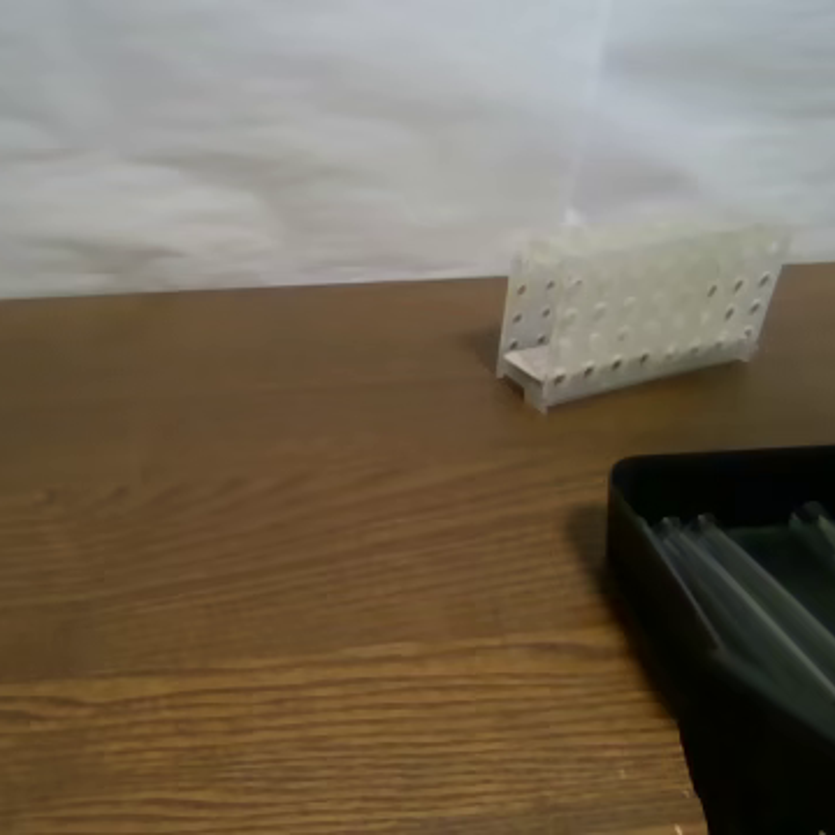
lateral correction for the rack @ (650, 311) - right
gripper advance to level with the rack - 0.363 m
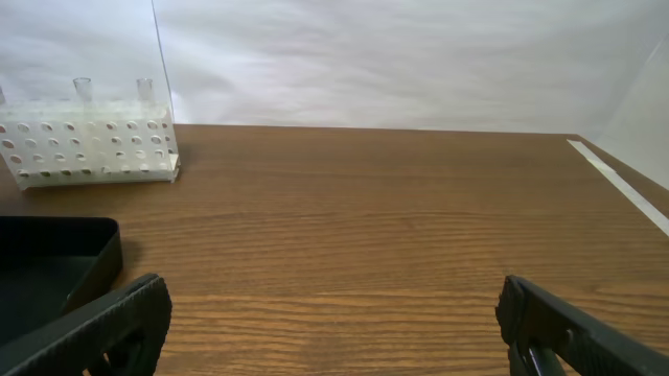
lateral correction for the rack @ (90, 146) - left
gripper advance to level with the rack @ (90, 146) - 0.282 m
